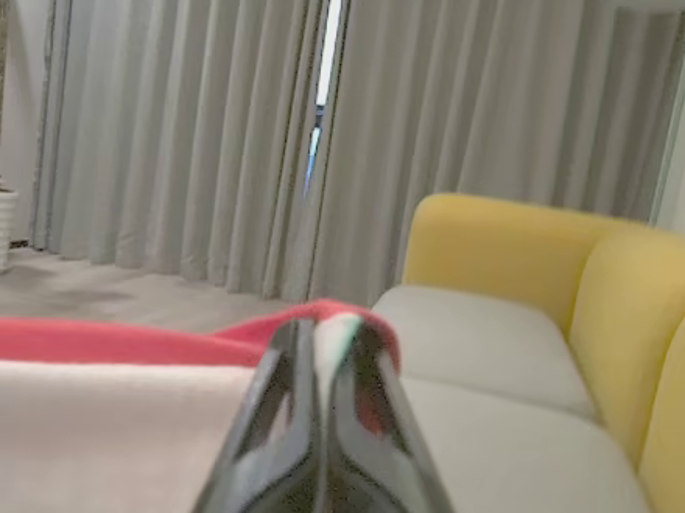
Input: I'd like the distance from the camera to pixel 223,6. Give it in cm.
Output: 359 centimeters.
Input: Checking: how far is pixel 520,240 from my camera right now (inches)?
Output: 101 inches.
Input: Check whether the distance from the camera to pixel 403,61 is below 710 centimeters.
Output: Yes.
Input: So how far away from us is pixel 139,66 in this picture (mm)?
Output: 3683 millimeters.
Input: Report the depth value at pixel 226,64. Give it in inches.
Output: 142 inches.
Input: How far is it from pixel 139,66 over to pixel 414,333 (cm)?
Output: 245 centimeters.
